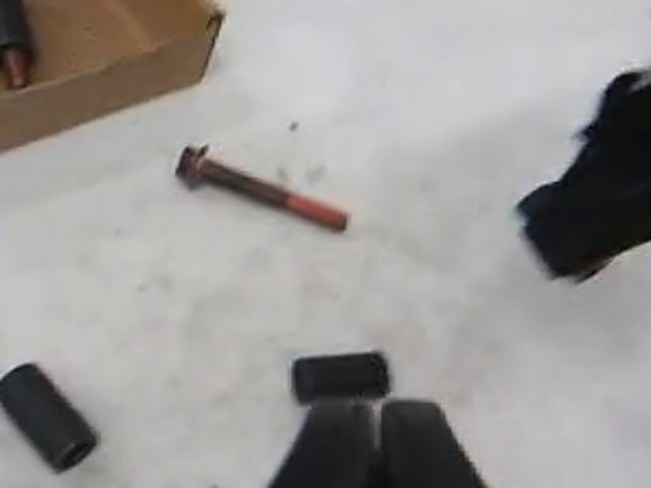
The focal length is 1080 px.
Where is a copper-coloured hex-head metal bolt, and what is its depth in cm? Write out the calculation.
Location: (196, 169)
Endpoints: (181, 161), (340, 210)
Span in the image = √((340 - 181)² + (210 - 161)²) = 166 px
True span ≈ 6.9 cm
Distance from the camera = focal length · true span / span in the image = 1080 · 6.9 / 166 = 44.9 cm
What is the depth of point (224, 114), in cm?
48.2
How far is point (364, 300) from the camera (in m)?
0.434
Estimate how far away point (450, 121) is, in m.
0.525
